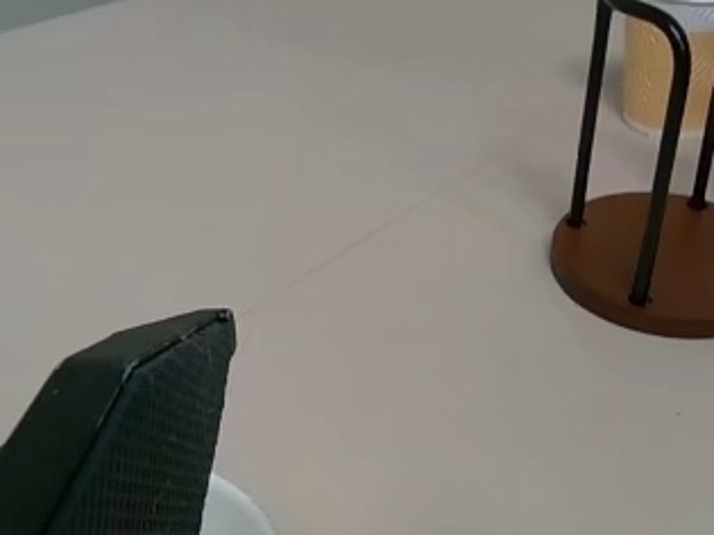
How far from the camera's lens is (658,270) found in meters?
0.357

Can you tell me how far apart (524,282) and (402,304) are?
53mm

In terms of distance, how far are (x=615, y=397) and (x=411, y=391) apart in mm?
71

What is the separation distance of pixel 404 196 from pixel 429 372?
133mm

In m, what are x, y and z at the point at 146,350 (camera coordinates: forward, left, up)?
(0.082, 0.019, -0.008)

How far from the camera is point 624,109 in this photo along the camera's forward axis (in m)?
0.478

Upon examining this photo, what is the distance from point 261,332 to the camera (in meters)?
0.348

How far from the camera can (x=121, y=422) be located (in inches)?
2.83

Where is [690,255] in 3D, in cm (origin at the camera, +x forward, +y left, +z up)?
(36.6, -14.2, 0.5)

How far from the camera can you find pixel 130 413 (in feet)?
0.240

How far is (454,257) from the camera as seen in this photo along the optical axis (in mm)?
383

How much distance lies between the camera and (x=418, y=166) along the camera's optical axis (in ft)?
1.495

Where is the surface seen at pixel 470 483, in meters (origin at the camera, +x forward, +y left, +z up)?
(0.274, -0.036, -0.068)

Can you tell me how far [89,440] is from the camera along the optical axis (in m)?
0.069

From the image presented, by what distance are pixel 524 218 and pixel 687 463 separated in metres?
0.160

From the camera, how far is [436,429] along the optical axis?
0.296 meters
